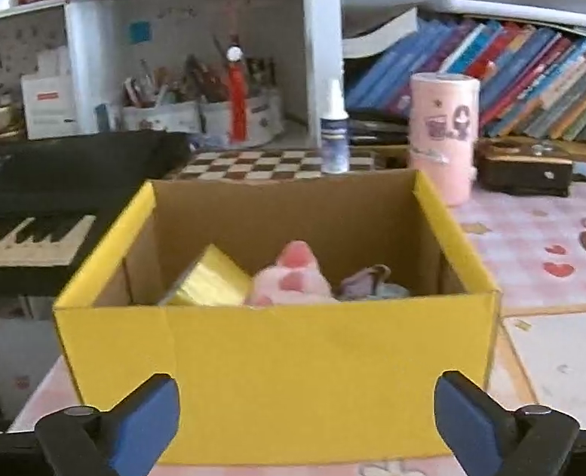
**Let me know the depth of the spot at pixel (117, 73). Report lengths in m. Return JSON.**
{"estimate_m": 0.999}

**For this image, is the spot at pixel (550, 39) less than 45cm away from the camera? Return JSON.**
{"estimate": false}

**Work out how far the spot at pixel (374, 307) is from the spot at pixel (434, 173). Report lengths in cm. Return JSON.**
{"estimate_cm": 45.0}

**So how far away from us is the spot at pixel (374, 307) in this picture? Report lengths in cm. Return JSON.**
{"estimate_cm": 27.5}

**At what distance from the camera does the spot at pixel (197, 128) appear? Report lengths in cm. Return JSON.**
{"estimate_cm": 98.4}

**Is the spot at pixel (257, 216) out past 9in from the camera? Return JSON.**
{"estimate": true}

